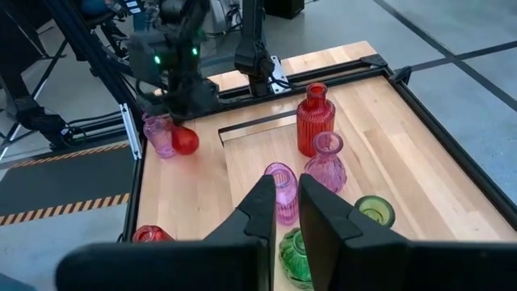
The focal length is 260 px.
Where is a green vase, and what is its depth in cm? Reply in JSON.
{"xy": [293, 257], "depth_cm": 29.4}
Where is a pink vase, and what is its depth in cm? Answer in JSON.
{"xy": [324, 166], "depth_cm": 35.0}
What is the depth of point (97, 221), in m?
1.51
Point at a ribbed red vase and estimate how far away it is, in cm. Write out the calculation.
Pixel: (317, 108)
Edges: (296, 119), (334, 119)
Size in the image = 334 − 296 = 38 px
Real size ≈ 5.6 cm
Distance = focal length × real size / size in the image = 260 × 5.6 / 38 = 38.3 cm
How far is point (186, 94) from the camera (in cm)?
49.2
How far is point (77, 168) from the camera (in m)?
1.82
